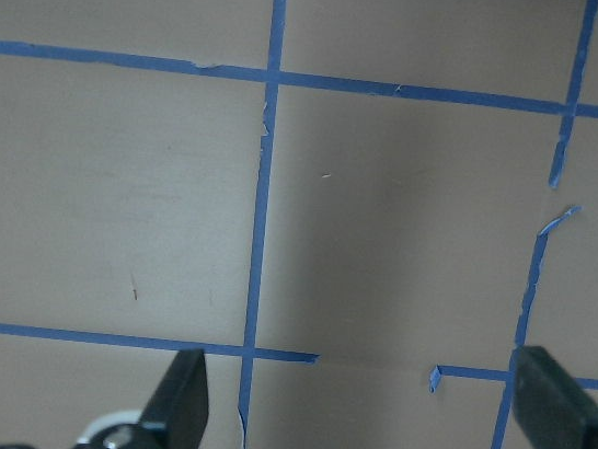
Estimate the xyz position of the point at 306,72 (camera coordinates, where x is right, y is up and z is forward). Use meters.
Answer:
(0.006, 0.119, 0.406)

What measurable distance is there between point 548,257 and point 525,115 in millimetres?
124

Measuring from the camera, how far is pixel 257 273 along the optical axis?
441mm

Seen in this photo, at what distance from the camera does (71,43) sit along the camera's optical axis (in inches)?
15.99

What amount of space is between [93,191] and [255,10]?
194 mm

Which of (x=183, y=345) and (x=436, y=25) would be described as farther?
(x=183, y=345)

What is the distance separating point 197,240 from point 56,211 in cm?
11.8

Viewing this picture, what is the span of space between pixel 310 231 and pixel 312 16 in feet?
0.556

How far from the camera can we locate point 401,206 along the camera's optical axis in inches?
16.81

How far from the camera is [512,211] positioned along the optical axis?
1.396ft

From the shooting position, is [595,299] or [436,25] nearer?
[436,25]

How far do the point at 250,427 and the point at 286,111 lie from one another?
0.288m

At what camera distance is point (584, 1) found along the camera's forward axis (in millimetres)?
390

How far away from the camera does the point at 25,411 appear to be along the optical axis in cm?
47.7

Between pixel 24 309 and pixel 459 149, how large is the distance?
15.58 inches

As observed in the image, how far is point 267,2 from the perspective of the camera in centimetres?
39.7

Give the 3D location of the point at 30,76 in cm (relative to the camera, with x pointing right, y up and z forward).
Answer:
(-21.0, 11.6, 41.2)

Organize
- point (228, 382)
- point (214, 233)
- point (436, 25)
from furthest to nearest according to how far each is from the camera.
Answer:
point (228, 382), point (214, 233), point (436, 25)

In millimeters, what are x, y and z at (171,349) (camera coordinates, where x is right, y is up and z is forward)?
(-113, -112, 459)

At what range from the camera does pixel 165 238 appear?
43.5 cm

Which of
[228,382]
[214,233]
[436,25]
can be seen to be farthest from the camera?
[228,382]

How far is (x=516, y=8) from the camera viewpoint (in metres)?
0.392

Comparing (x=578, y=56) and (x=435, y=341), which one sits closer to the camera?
(x=578, y=56)
